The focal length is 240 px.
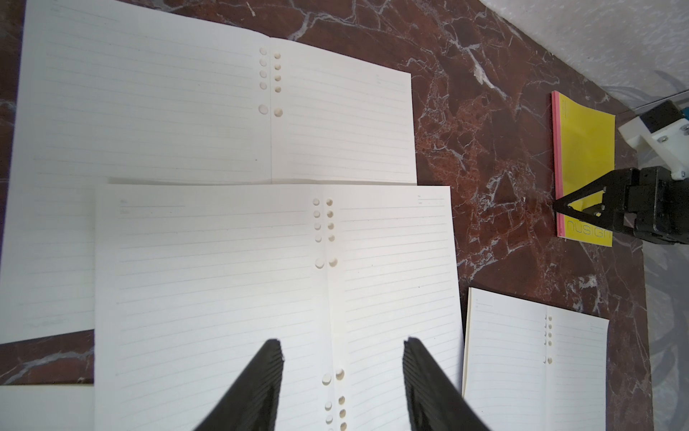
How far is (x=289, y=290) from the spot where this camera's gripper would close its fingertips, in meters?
0.11

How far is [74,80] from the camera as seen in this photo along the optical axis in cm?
15.7

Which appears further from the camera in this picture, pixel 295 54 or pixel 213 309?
pixel 295 54

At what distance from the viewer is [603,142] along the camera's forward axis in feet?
1.35

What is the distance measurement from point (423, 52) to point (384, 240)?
0.21 m

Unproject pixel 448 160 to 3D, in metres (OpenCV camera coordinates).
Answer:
(0.123, -0.059, 0.280)

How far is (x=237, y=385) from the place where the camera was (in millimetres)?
70

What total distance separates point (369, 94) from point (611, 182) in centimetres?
30.0

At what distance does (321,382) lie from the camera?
198mm

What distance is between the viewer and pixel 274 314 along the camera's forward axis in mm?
191

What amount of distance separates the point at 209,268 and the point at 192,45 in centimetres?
16.0

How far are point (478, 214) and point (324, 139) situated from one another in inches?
8.04

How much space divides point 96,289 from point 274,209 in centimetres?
11.9

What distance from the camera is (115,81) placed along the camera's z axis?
0.543ft

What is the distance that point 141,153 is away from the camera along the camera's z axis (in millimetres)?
167

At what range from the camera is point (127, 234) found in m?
0.16

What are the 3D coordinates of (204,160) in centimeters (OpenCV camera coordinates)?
(-10.4, -3.8, 18.1)

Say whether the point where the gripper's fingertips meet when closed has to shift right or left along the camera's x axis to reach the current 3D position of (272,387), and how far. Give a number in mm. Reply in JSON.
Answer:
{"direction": "left", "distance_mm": 25}

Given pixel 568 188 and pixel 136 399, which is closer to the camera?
pixel 136 399

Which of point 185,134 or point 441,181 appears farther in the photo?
point 441,181

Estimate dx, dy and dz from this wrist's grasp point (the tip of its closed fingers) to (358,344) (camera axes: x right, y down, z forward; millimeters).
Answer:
(14, 58, 118)

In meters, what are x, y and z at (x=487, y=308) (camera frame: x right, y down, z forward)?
(0.167, 0.101, 0.277)

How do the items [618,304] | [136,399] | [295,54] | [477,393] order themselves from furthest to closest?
[618,304]
[477,393]
[295,54]
[136,399]

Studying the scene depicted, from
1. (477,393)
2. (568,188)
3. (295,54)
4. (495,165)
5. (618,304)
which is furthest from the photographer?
(618,304)

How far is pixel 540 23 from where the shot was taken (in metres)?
0.38

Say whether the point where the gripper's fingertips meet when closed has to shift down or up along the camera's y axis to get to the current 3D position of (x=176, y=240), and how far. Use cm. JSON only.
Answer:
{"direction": "up", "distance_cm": 3.3}

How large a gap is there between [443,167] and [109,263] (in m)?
0.30
